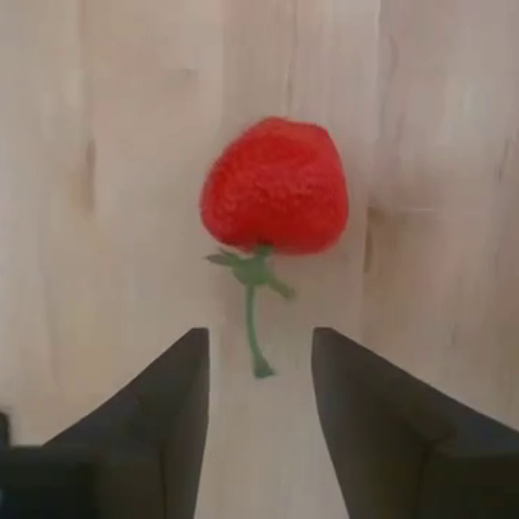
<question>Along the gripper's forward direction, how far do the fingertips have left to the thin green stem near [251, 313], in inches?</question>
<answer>1.7 in</answer>
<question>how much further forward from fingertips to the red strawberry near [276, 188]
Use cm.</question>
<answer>2.3 cm</answer>
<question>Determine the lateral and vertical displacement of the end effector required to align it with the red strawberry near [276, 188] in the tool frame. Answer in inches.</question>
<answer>0.1 in to the right / 1.2 in up</answer>
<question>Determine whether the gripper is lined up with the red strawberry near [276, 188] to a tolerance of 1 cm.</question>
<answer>no</answer>
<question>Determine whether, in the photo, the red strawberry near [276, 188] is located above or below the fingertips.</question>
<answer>above</answer>
